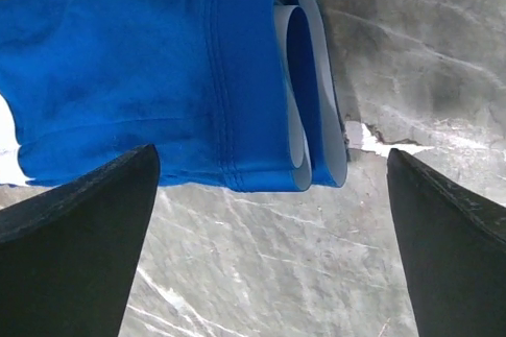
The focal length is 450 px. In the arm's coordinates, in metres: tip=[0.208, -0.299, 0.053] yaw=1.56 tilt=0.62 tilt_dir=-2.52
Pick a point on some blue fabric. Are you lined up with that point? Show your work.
Blue fabric: pixel (126, 65)
Spot straight below the gripper: (271, 156)
Offset right in the picture ≈ -0.073 m
Offset up in the picture ≈ 0.017 m
Picture right, in the arm's axes = (cos(yaw), sin(yaw)) = (cos(1.56), sin(1.56)) = (0.011, 1.000)
Picture up, in the arm's axes = (-sin(yaw), cos(yaw)) = (-1.000, 0.011)
Move = offset right × picture right + offset up × picture up = -0.073 × (0.011, 1.000) + 0.017 × (-1.000, 0.011) = (-0.018, -0.073) m
Goal = tip + move = (0.208, -0.299) + (-0.018, -0.073) = (0.190, -0.372) m
Distance to move = √((-0.018)² + (-0.073)²) = 0.075 m
Lined up (within 0.02 m)? 0.075 ≥ 0.02, so no
